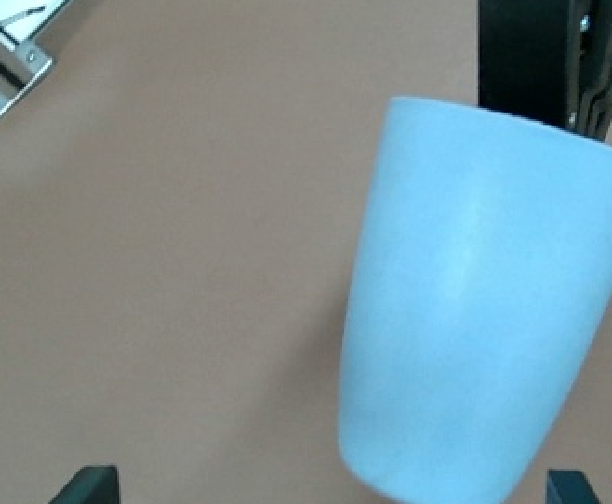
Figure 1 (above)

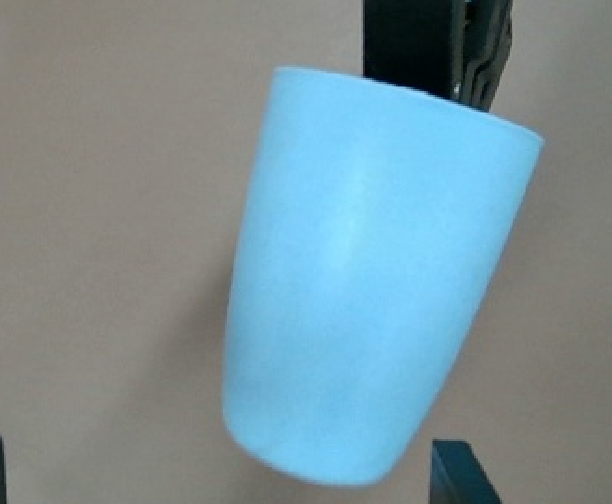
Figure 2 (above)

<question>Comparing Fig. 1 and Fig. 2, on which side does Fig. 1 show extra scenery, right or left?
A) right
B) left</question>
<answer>B</answer>
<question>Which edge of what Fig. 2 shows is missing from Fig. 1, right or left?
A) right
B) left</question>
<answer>A</answer>
